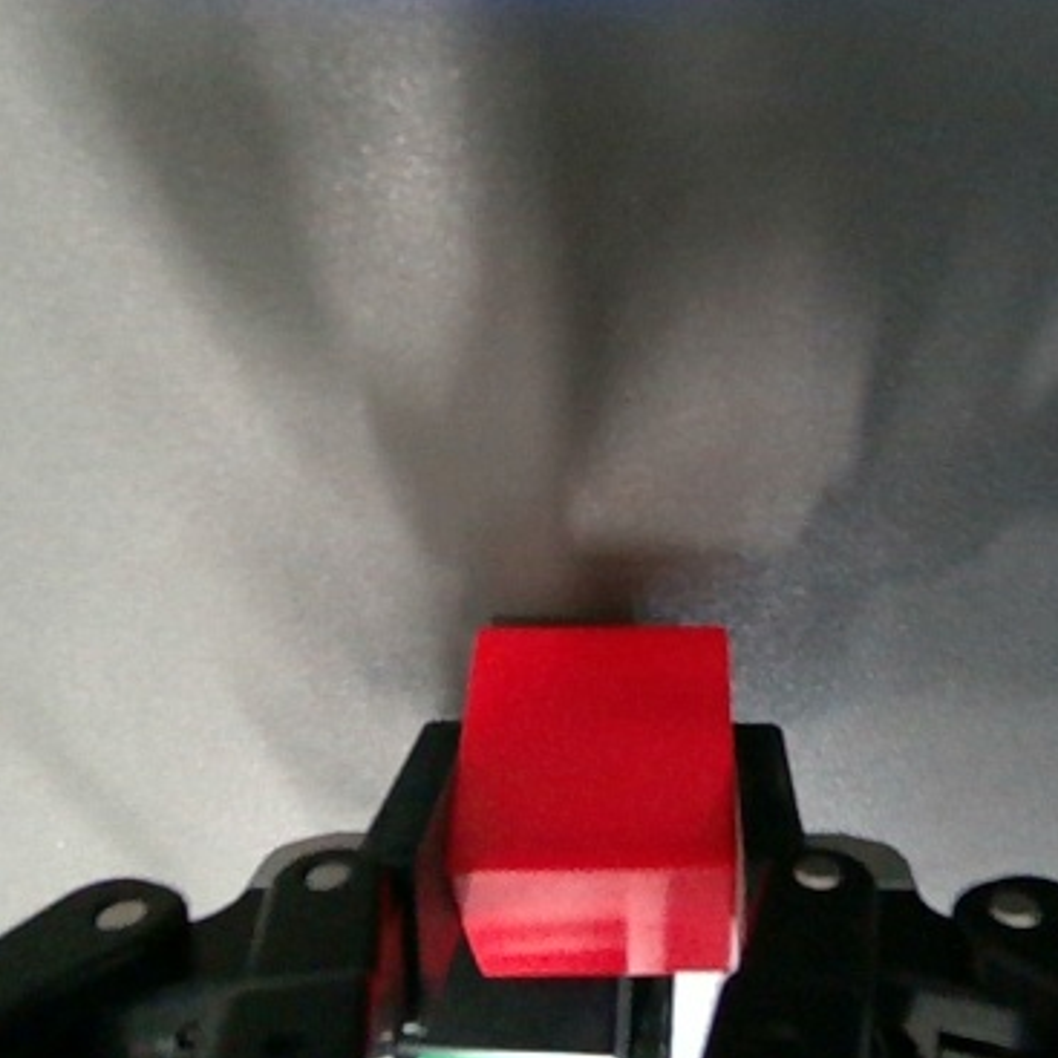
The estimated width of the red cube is 0.033 m.
